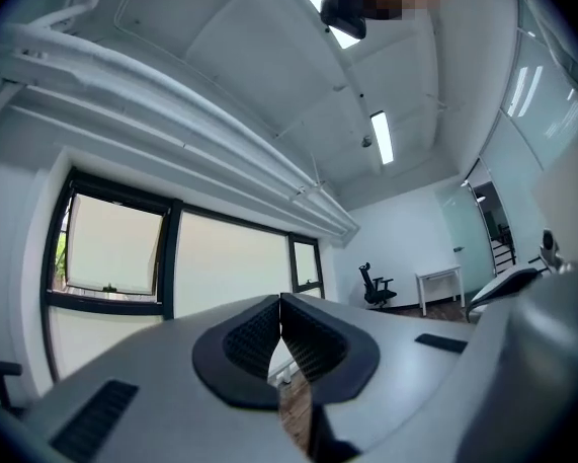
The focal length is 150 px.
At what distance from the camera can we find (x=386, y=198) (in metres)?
3.318

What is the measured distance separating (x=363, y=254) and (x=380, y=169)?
6.988ft

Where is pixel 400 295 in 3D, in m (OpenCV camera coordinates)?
(2.343, 1.361, 2.760)

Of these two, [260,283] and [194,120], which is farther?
[260,283]

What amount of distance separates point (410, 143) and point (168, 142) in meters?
4.253

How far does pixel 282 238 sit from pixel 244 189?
1.104 m

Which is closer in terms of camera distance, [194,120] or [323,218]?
[194,120]

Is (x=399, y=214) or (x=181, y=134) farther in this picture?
(x=399, y=214)

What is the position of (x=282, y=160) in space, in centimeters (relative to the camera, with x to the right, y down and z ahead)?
(-4.5, -58.5, 117.9)

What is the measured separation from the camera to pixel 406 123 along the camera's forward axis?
2.135m

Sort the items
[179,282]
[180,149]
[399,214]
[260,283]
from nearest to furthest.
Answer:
[180,149] → [179,282] → [260,283] → [399,214]

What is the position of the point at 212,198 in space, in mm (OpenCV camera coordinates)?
(-654, -281, 1185)

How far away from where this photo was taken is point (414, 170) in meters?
2.943

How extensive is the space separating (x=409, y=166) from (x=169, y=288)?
4.771 m

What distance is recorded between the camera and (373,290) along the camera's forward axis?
8.904ft

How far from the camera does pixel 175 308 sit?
0.993 m

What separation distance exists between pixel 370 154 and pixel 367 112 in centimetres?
95.3

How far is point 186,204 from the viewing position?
122.1cm

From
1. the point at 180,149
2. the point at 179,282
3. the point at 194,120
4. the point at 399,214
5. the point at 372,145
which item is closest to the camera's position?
the point at 194,120

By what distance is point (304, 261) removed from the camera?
266.3 centimetres

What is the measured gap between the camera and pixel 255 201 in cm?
160.0

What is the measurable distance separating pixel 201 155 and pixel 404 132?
11.896 ft

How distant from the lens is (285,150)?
2.277 m
